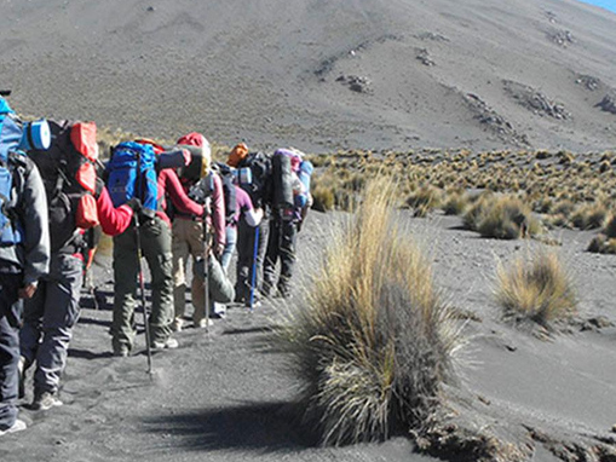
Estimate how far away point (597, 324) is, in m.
8.133
